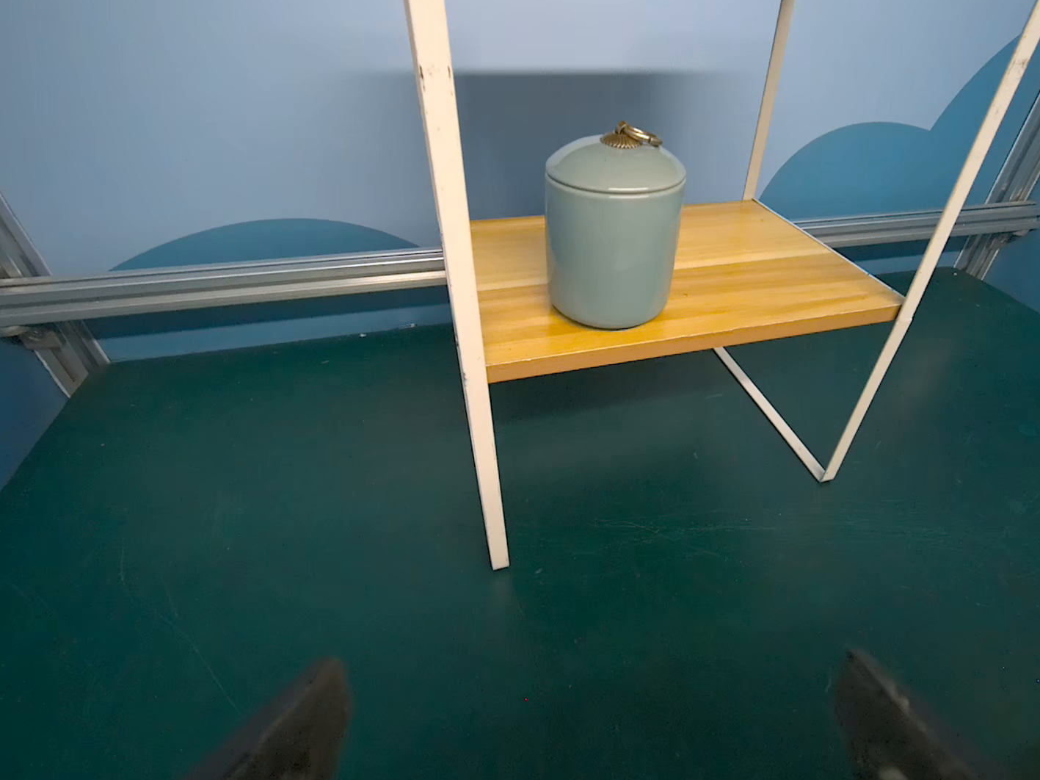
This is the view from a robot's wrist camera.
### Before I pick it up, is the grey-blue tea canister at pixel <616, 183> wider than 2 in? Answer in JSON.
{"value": true}

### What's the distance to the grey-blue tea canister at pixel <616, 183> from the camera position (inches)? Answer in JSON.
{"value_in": 9.1}

